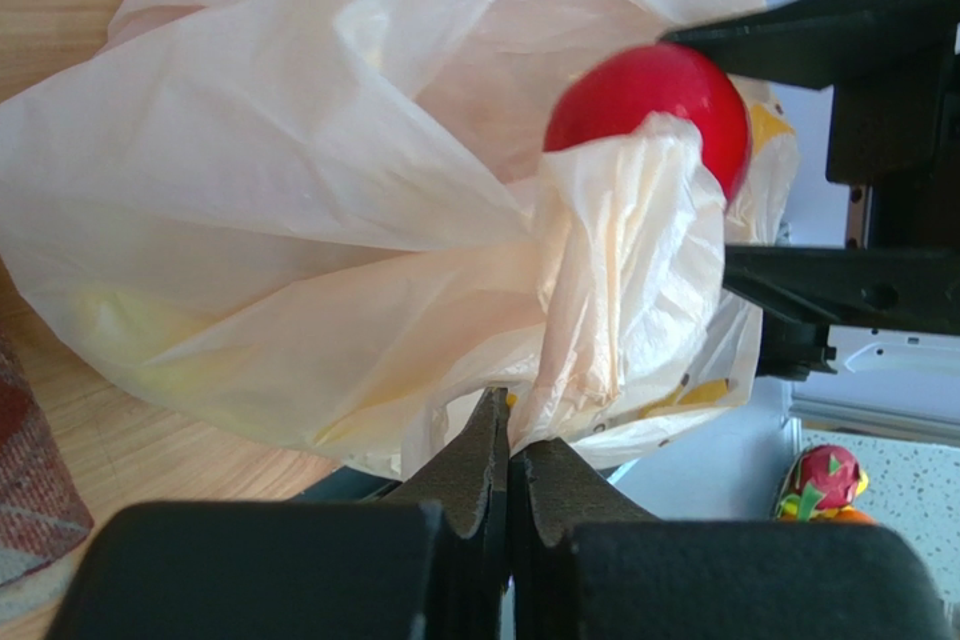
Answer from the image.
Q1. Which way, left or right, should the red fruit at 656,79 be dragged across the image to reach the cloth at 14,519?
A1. left

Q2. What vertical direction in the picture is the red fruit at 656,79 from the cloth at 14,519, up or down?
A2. up

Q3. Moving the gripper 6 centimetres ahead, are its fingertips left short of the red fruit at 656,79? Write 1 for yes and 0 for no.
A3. 1

